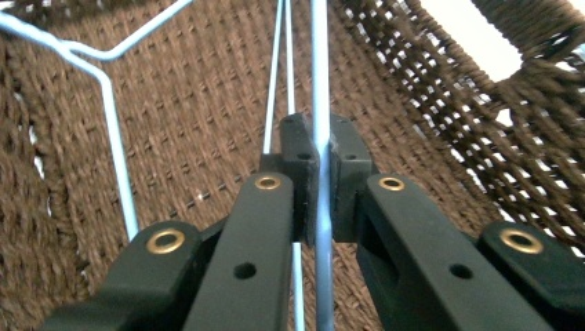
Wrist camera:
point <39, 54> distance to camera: 203 mm
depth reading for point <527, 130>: 169 mm
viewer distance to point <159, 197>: 182 mm
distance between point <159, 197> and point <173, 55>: 109 mm
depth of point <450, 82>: 196 mm
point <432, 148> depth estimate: 225 mm
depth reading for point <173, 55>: 220 mm
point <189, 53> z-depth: 223 mm
